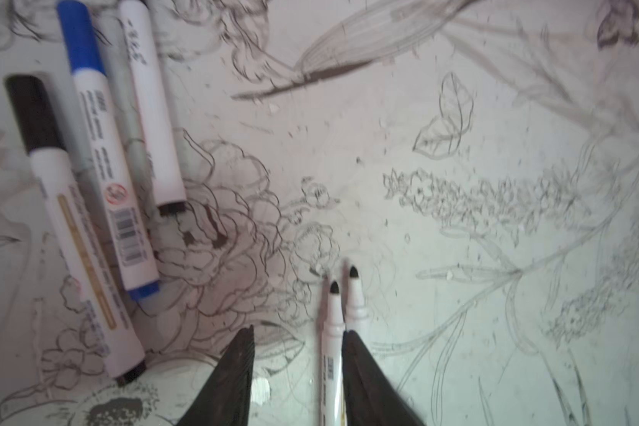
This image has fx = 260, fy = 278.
The length of the black cap at <26, 90> is what (meters)?
0.033 m
What distance separates the white pen at <332, 333> from the camera (meters)?
0.138 m
How far is the white pen at <332, 333> to the black cap at <26, 90> (meters)?
0.182 m
